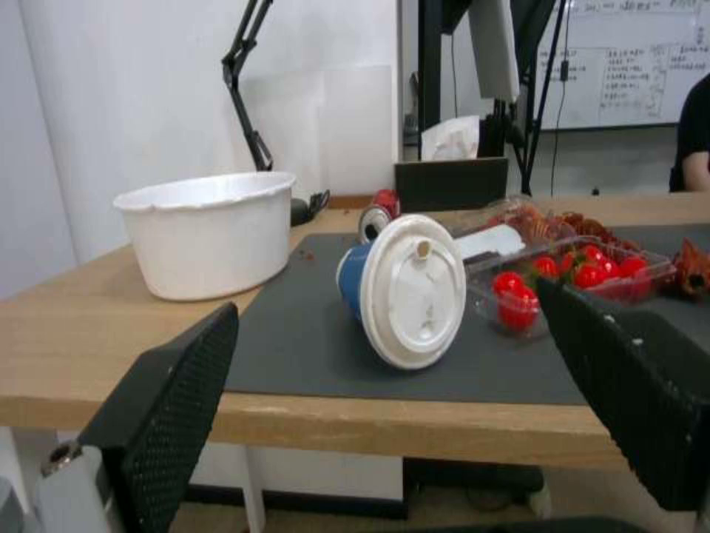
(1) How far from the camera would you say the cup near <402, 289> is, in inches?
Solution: It's 10.2 in away.
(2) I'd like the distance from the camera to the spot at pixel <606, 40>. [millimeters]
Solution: 2271 mm or so.
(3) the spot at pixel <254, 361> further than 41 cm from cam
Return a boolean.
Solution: False
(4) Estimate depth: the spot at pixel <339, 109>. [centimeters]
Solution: About 78.6 cm from the camera.
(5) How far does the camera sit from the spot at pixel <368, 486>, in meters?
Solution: Approximately 1.119 m.
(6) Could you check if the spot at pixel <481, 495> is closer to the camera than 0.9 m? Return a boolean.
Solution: False
